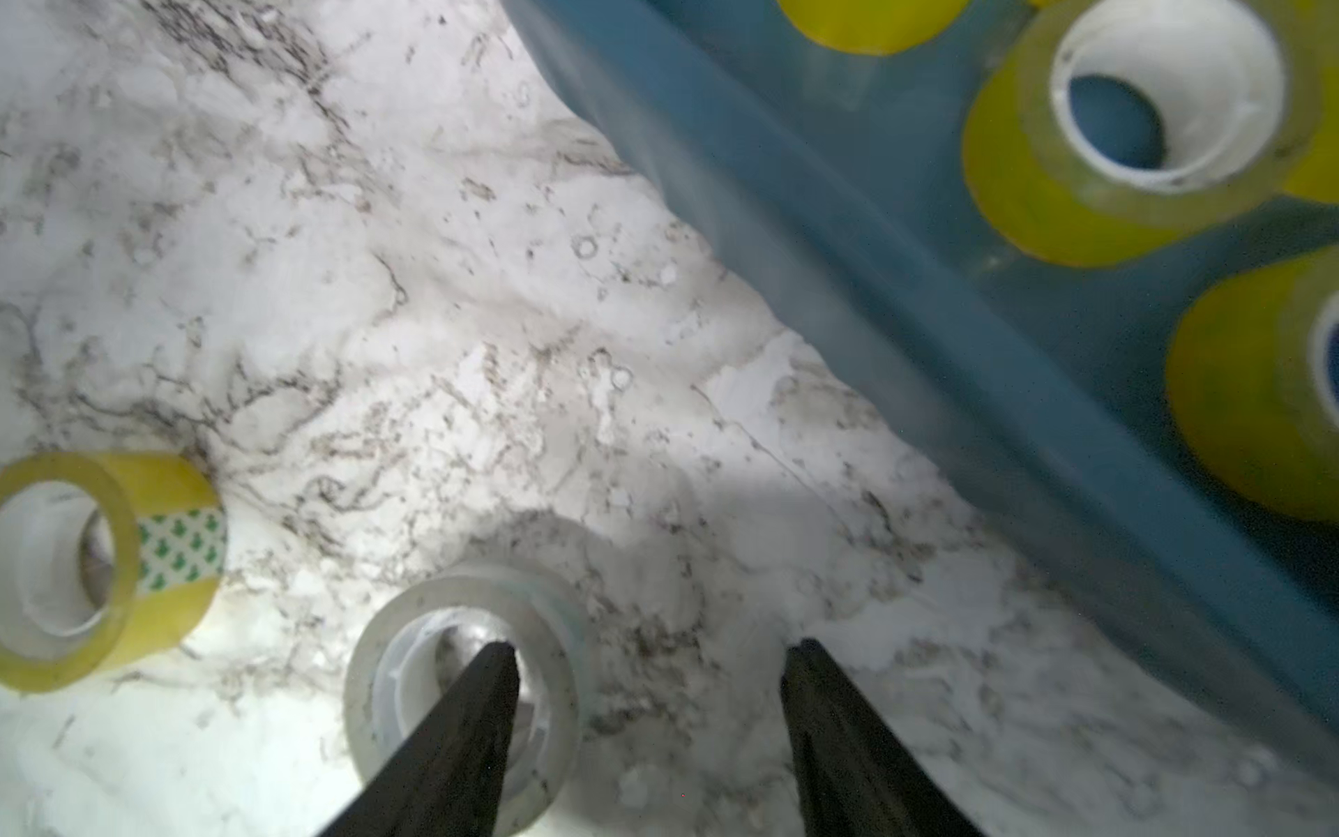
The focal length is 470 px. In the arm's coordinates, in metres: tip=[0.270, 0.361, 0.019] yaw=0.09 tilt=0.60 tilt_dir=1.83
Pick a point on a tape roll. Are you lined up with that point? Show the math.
Tape roll: pixel (114, 527)
Where the gripper would land if it went straight down: (661, 660)
Gap right in the picture ≈ -0.119 m
Gap up in the picture ≈ 0.026 m
Picture right, in the arm's axes = (cos(yaw), sin(yaw)) = (cos(0.09), sin(0.09)) = (0.996, 0.090)
Picture up, in the arm's axes = (-sin(yaw), cos(yaw)) = (-0.090, 0.996)
Move = gap right × picture right + gap up × picture up = -0.119 × (0.996, 0.090) + 0.026 × (-0.090, 0.996) = (-0.121, 0.015) m
Target = tip + move = (0.270, 0.361) + (-0.121, 0.015) = (0.149, 0.376) m
Distance to move = √((-0.121)² + 0.015²) = 0.122 m
Lined up (within 0.02 m)? 0.122 ≥ 0.02, so no
